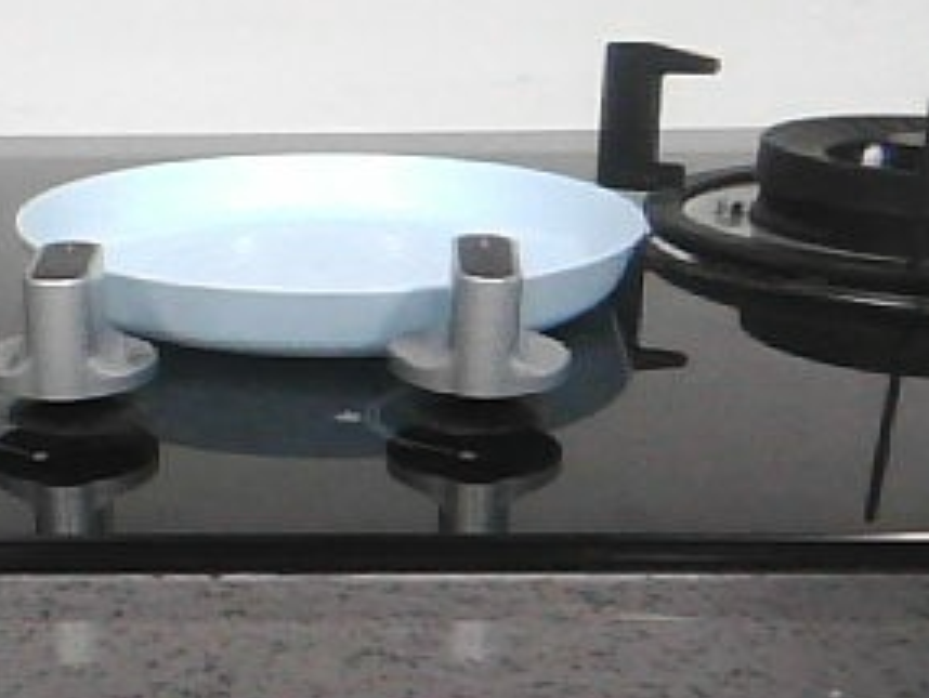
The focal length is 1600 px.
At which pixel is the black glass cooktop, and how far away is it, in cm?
(690, 430), 83.5 cm
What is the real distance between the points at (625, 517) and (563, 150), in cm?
19.7
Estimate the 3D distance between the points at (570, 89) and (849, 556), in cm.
51.7
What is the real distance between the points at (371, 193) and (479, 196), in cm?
3.9
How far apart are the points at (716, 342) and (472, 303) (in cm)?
51.8
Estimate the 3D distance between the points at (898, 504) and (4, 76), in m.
0.52
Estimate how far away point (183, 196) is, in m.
0.55
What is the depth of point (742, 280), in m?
0.48
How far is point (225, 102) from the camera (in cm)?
78.2
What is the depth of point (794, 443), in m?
0.84
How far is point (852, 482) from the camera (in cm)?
84.6
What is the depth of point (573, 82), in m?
0.77
